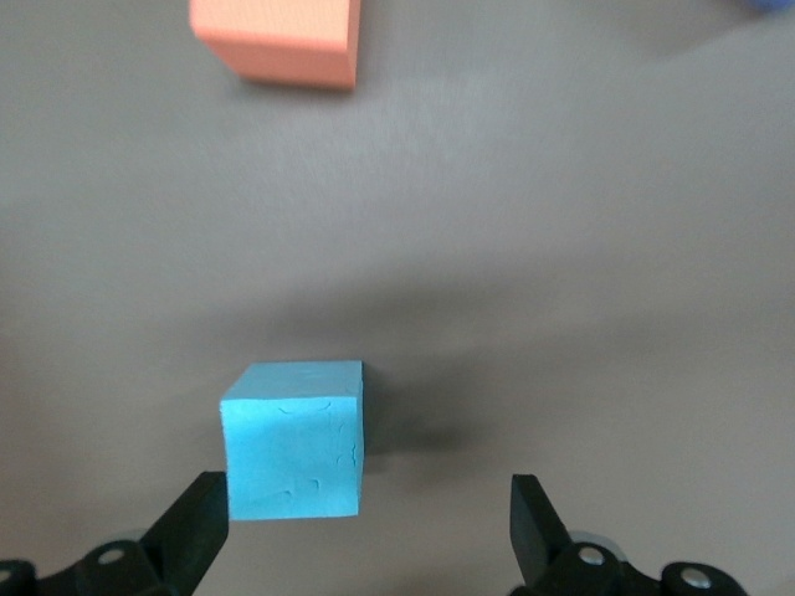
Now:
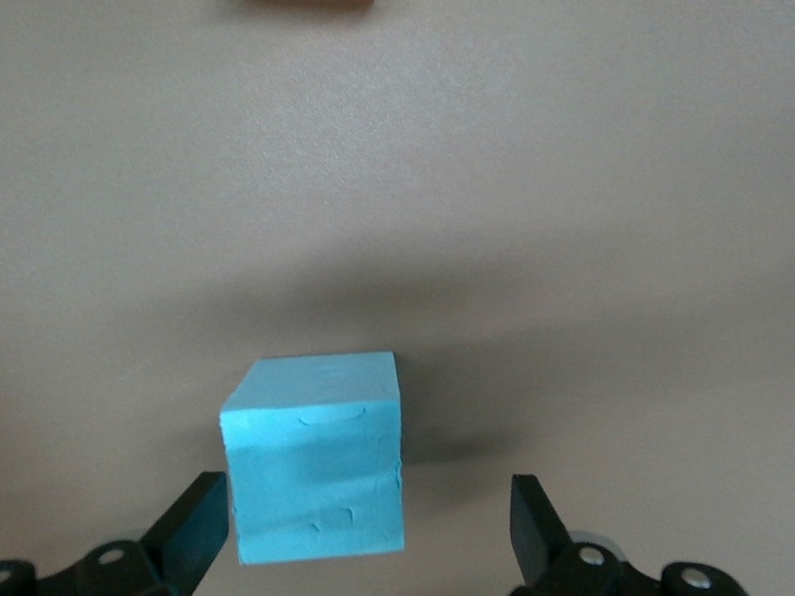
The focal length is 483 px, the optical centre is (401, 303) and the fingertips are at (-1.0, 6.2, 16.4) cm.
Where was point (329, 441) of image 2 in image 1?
[302, 426]
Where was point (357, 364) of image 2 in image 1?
[331, 369]
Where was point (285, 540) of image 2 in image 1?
[265, 503]
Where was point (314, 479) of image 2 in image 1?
[290, 456]
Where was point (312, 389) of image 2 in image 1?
[292, 386]
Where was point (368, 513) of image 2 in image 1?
[330, 484]
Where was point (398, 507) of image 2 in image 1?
[353, 480]
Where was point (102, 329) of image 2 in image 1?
[129, 334]
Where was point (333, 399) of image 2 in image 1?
[307, 394]
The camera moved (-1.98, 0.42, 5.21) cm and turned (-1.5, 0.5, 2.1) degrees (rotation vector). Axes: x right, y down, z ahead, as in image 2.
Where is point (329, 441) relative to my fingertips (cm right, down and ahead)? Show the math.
Match in image 1: (302, 426)
Lens distortion: small
Without the rotation = (302, 426) rotated by (1.5, -0.5, -2.1) degrees = (303, 416)
Shift in x = 303 − 329 = -26 px
Pixels from centre = 303 − 401 = -98 px
Depth = (focal length × move right − pixels from centre × move ahead) / shift = (483 × (-1.98) − (-98) × 5.21) / (-26) = (-956.34 − (-510.58)) / (-26) = -445.76 / (-26) = 17.1 cm
Right of the camera = (x − centre x) × depth / focal length = (329 − 401) × 17.1 / 483 = -2.5 cm
Down from the camera = (y − centre y) × depth / focal length = (441 − 303) × 17.1 / 483 = 4.9 cm
From the fingertips = (right, down, depth) − fingertips = (-2.5, 4.9, 17.1) − (-1.0, 6.2, 16.4) = (-1.5, -1.3, 0.7) cm
Between the fingers? maybe
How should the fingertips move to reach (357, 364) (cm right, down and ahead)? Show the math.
Match in image 1: (331, 369)
Lens distortion: small
Without the rotation = (331, 369) rotated by (1.5, -0.5, -2.1) degrees = (329, 359)
Shift in x = 329 − 357 = -28 px
Pixels from centre = 329 − 401 = -72 px
Depth = (focal length × move right − pixels from centre × move ahead) / shift = (483 × (-1.98) − (-72) × 5.21) / (-28) = (-956.34 − (-375.12)) / (-28) = -581.22 / (-28) = 20.8 cm
Right of the camera = (x − centre x) × depth / focal length = (357 − 401) × 20.8 / 483 = -1.9 cm
Down from the camera = (y − centre y) × depth / focal length = (364 − 303) × 20.8 / 483 = 2.6 cm
From the fingertips = (right, down, depth) − fingertips = (-1.9, 2.6, 20.8) − (-1.0, 6.2, 16.4) = (-0.9, -3.6, 4.4) cm
Between the fingers? no
